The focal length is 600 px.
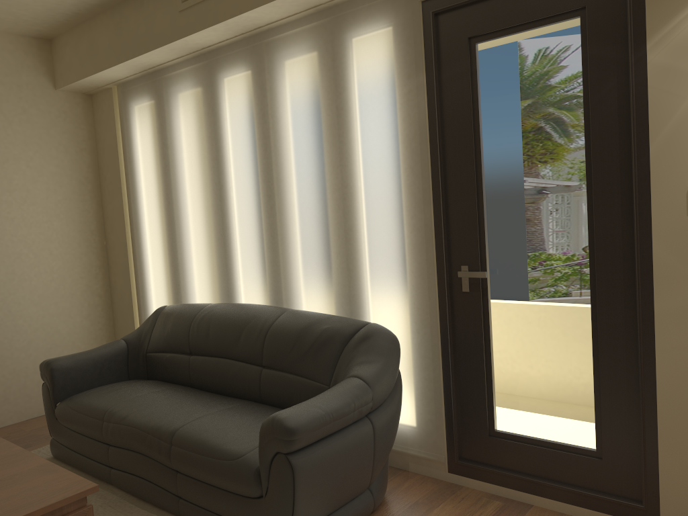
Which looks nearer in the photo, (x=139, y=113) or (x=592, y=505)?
(x=592, y=505)

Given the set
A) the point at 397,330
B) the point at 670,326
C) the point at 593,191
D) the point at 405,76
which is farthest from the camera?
the point at 397,330

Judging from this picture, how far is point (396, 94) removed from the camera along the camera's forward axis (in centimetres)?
308

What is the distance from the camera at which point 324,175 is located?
345 centimetres

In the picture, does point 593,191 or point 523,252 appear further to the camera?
point 523,252

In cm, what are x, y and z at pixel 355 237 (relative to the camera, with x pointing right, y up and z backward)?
(7, 12, -335)

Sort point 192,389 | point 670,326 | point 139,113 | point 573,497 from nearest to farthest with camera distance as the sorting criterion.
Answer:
point 670,326 < point 573,497 < point 192,389 < point 139,113

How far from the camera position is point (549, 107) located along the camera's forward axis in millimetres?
2660

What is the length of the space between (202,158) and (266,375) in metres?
1.70

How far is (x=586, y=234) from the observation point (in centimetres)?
261

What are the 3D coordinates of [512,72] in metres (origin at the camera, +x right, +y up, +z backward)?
(0.78, 0.85, -2.75)

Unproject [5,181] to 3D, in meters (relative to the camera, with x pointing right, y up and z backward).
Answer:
(-2.60, 0.58, -4.56)

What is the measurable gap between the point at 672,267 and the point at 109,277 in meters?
4.39

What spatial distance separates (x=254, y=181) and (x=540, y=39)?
76.4 inches

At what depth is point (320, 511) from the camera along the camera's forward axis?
2.52 metres

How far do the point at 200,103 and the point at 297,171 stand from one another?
104cm

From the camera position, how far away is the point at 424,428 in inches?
125

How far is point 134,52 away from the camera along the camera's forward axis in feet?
13.4

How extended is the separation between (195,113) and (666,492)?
11.6 ft

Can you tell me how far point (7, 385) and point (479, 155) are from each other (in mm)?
3936

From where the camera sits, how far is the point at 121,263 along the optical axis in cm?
505

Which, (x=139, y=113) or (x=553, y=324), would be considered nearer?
(x=553, y=324)

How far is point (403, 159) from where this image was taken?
3095 millimetres
